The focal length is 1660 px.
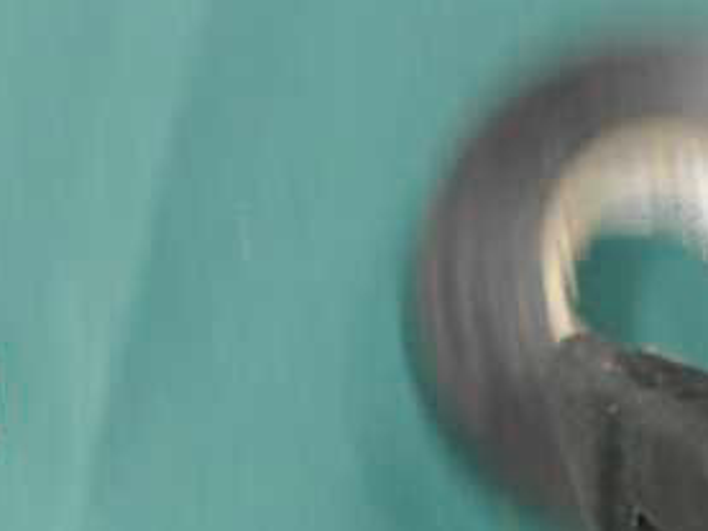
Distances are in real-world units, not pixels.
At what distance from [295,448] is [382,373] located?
1.7 centimetres

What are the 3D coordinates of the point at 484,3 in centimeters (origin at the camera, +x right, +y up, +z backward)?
(2.0, 4.0, -25.7)

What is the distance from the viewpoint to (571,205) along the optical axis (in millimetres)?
231

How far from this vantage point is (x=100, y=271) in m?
0.241

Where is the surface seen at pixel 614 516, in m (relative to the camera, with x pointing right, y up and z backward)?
(0.022, -0.021, -0.138)

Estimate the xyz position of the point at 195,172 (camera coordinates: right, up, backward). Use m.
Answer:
(-0.024, 0.014, -0.246)

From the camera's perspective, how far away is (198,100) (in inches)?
9.80

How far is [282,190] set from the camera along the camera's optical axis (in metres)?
0.247

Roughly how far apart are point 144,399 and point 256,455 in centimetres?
1.8

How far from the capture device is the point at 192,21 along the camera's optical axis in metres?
0.252

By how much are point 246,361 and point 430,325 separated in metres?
0.030

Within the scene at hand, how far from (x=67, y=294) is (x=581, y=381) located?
112 mm

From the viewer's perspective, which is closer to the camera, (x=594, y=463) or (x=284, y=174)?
(x=594, y=463)

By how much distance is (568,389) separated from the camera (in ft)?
0.494

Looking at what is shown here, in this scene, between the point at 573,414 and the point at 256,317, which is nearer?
the point at 573,414

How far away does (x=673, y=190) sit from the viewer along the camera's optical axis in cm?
23.9

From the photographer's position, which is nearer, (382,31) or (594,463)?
(594,463)

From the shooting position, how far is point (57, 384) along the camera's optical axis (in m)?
0.236

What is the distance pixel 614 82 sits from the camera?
23.5 centimetres

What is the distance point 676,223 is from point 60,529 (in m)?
0.100
